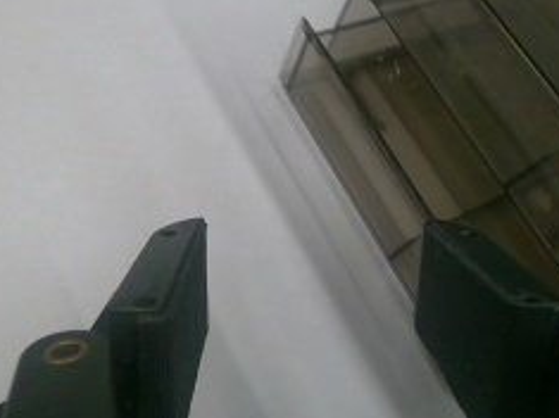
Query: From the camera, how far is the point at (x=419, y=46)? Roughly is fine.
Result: 16 cm
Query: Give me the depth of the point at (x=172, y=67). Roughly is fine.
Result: 19 cm
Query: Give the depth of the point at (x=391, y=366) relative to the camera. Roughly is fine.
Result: 16 cm
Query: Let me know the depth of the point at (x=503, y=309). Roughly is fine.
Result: 7 cm
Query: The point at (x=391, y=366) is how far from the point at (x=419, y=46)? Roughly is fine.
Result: 10 cm
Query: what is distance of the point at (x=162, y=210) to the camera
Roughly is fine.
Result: 16 cm
